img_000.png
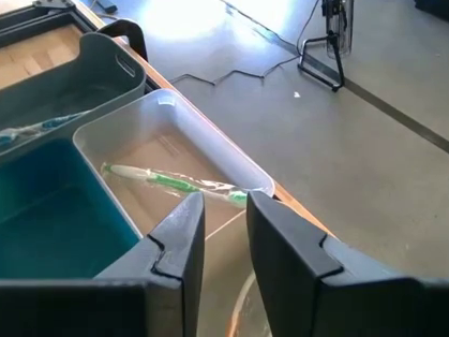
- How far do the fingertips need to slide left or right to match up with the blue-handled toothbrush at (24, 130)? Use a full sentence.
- For the fingers to line up with the blue-handled toothbrush at (24, 130), the hand should shift 23.1cm left.
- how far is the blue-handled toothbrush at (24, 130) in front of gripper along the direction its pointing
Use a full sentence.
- In the gripper's forward direction, the gap from the tips to the blue-handled toothbrush at (24, 130) measures 31.6cm.
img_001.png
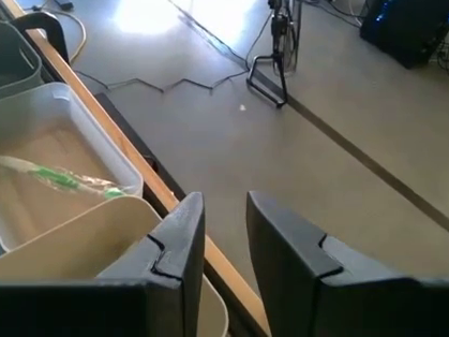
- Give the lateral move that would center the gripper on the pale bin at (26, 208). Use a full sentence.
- In the left-right direction, the pale bin at (26, 208) is displaced from the claw by 18.8cm left.
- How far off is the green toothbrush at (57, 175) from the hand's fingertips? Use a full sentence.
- The distance separating the green toothbrush at (57, 175) from the fingertips is 30.0cm.
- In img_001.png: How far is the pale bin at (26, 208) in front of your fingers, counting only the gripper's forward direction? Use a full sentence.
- The approach depth from the fingertips to the pale bin at (26, 208) is about 21.3cm.
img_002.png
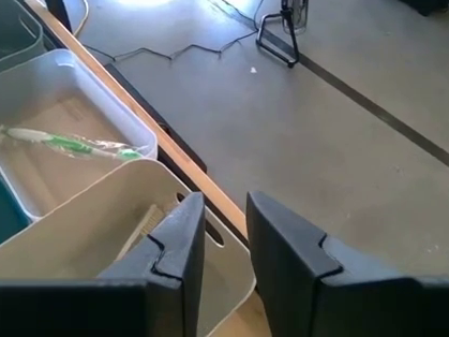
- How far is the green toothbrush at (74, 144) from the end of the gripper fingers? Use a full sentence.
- The Euclidean distance from the gripper fingertips to the green toothbrush at (74, 144) is 28.8cm.
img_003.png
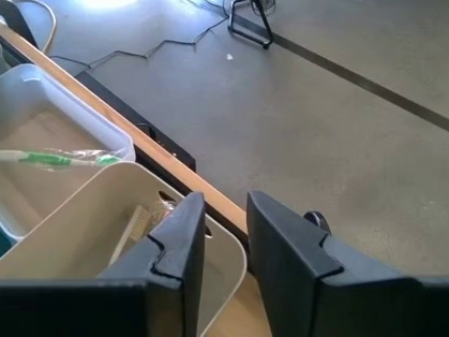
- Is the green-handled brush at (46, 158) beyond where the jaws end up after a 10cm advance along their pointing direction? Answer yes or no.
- yes
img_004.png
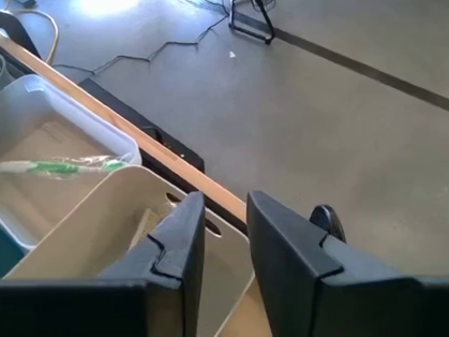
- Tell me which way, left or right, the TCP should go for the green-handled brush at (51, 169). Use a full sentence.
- In this image, the green-handled brush at (51, 169) sits on the gripper's left.
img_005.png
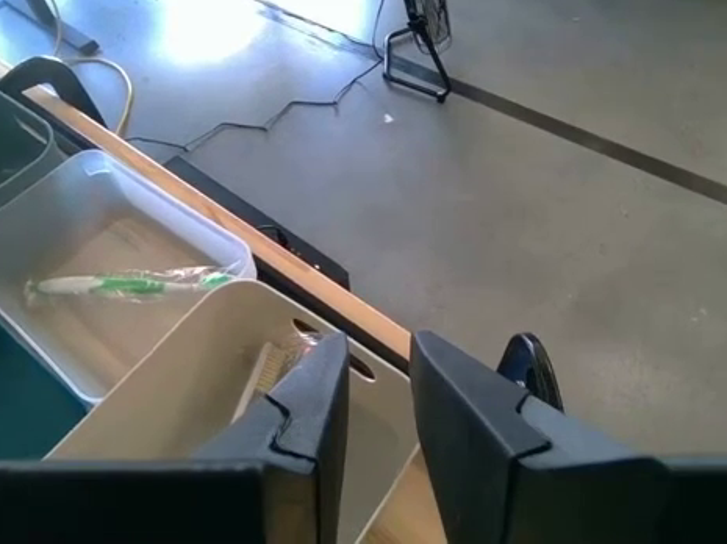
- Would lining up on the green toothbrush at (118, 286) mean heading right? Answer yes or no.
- no
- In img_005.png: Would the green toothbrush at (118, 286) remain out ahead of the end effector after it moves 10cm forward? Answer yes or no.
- yes
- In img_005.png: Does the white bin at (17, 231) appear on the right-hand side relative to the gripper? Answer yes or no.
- no
